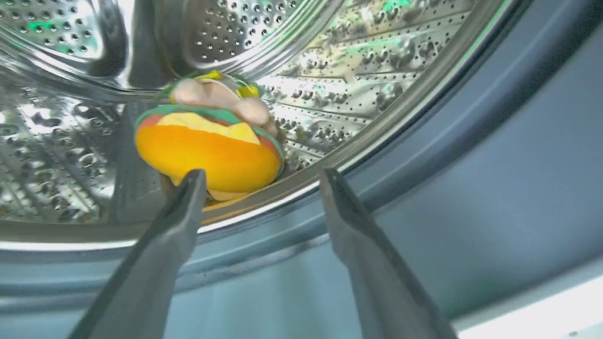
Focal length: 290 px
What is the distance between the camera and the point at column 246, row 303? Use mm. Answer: 146
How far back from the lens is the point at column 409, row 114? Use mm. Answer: 152
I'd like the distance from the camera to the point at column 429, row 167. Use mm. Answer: 140
